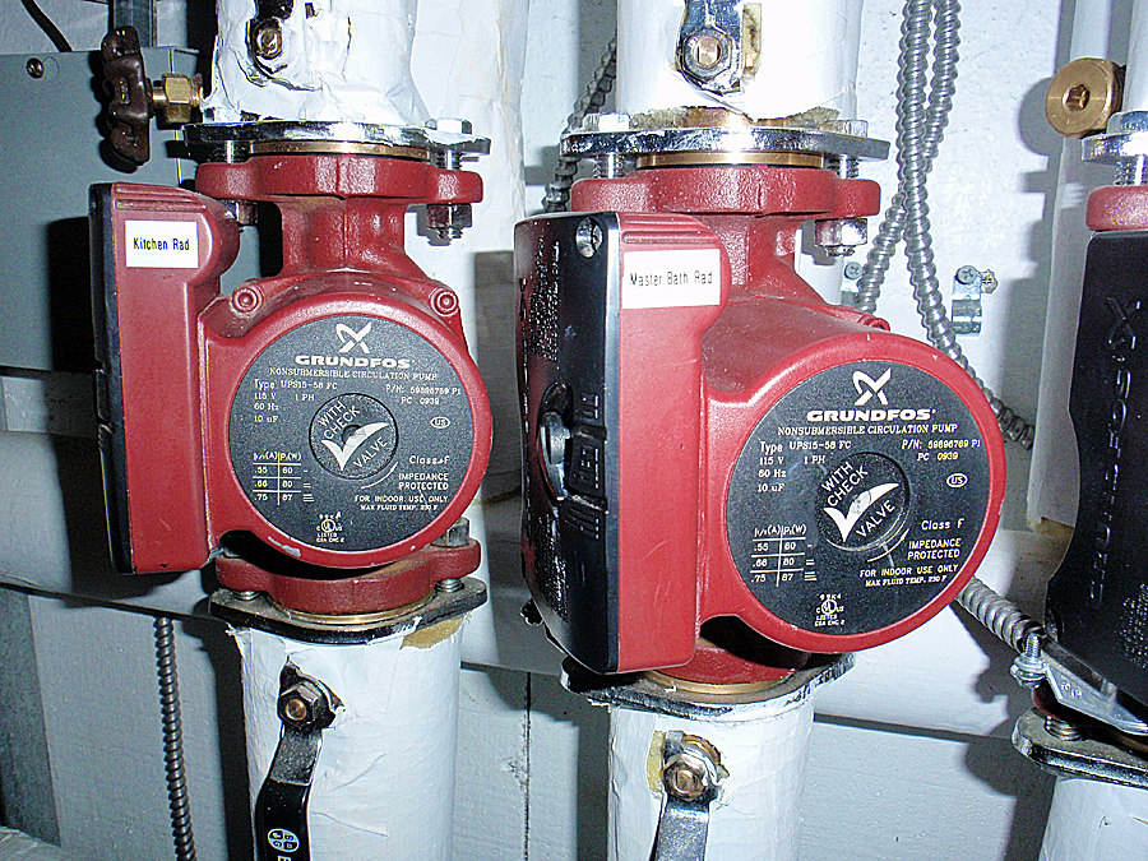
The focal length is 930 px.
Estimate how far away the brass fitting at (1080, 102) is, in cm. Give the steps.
Edges: (1083, 57), (1083, 137)
Actual span ≈ 2.5 cm
Apparent span = 137 - 57 = 80 px
Distance = focal length × actual span / apparent span = 930 × 2.5 / 80 = 29.1 cm
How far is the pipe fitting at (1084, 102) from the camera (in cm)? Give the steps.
Edges: (1083, 58), (1083, 137)
Actual span ≈ 2.5 cm
Apparent span = 137 - 58 = 79 px
Distance = focal length × actual span / apparent span = 930 × 2.5 / 79 = 29.4 cm
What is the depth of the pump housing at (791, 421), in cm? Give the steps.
Edges: (759, 165), (759, 681)
Actual span ≈ 16.0 cm
Apparent span = 681 - 165 = 516 px
Distance = focal length × actual span / apparent span = 930 × 16.0 / 516 = 28.8 cm
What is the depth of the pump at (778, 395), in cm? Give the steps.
Edges: (760, 123), (760, 679)
Actual span ≈ 17.3 cm
Apparent span = 679 - 123 = 556 px
Distance = focal length × actual span / apparent span = 930 × 17.3 / 556 = 28.9 cm
